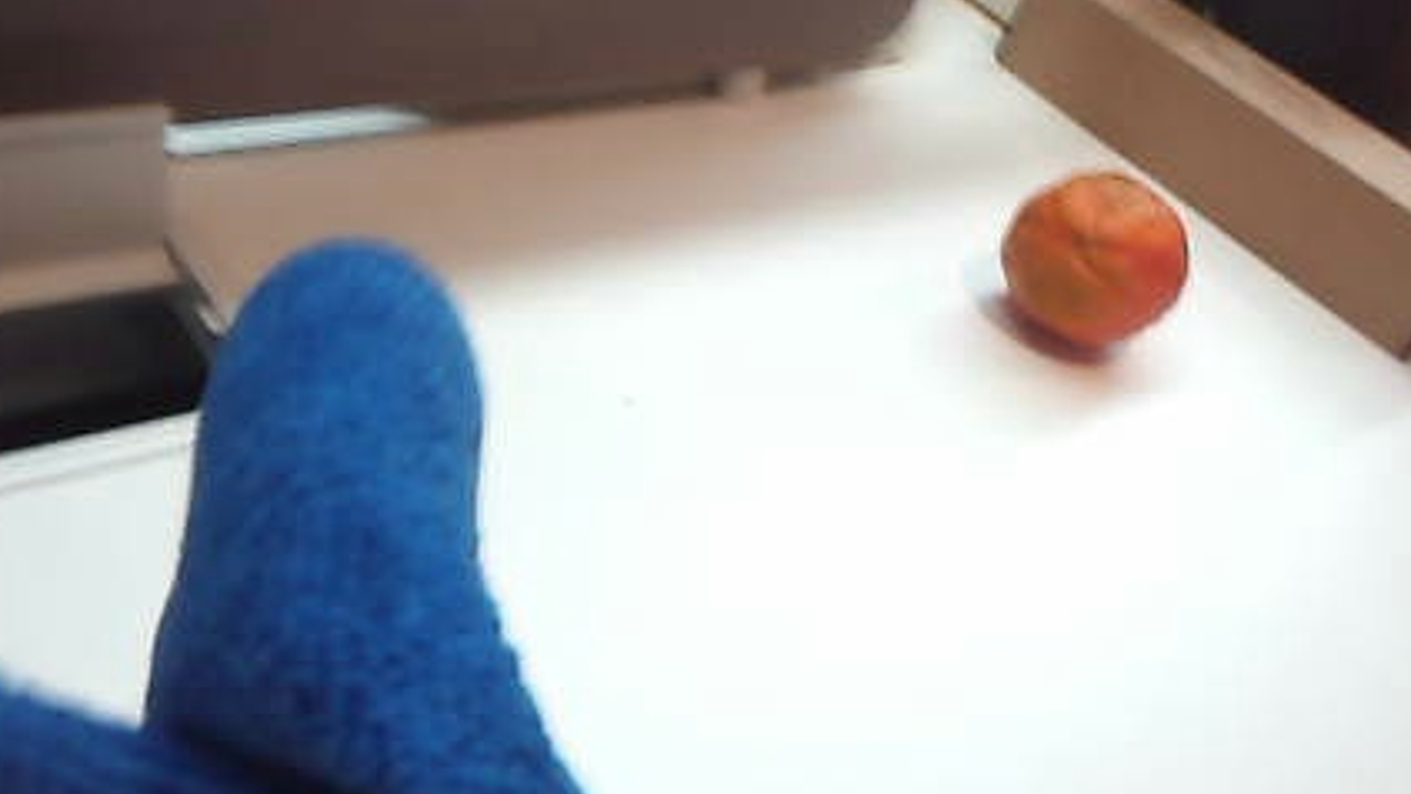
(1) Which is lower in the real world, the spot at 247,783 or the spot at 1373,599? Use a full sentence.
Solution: The one that's lower is the spot at 1373,599.
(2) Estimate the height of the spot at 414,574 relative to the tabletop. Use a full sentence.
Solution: Measured up from the tabletop, the spot at 414,574 is at 10.2 inches.
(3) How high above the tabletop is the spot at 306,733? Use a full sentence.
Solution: Measured up from the tabletop, the spot at 306,733 is at 9.9 inches.
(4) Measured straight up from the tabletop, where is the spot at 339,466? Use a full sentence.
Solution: Measured up from the tabletop, the spot at 339,466 is at 10.1 inches.
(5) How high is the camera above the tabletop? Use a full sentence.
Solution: The lens's height over the tabletop is 13.6 inches.
